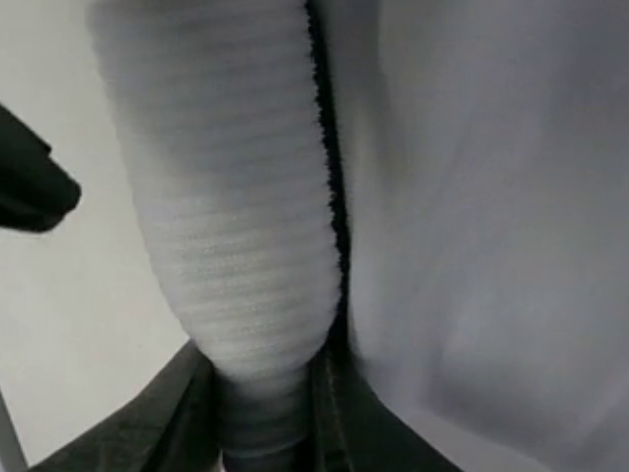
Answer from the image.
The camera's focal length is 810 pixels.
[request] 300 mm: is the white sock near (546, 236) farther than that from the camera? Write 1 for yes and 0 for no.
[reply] 0
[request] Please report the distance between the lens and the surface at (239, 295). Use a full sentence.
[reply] The camera sees the surface at (239, 295) at a depth of 118 mm.
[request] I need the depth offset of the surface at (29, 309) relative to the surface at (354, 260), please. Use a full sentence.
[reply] Depth-wise, the surface at (29, 309) exceeds the surface at (354, 260) by 94 mm.
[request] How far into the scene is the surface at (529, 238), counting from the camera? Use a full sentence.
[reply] The camera sees the surface at (529, 238) at a depth of 124 mm.
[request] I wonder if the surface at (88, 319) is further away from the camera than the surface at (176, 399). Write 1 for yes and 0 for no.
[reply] 1
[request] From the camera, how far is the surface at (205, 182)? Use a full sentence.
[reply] From where the picture was taken, the surface at (205, 182) is about 114 mm away.
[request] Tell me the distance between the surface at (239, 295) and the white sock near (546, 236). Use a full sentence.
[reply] The surface at (239, 295) and the white sock near (546, 236) are 47 mm apart.
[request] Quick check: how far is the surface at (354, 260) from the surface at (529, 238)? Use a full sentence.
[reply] The 3D distance between the surface at (354, 260) and the surface at (529, 238) comes to 27 mm.
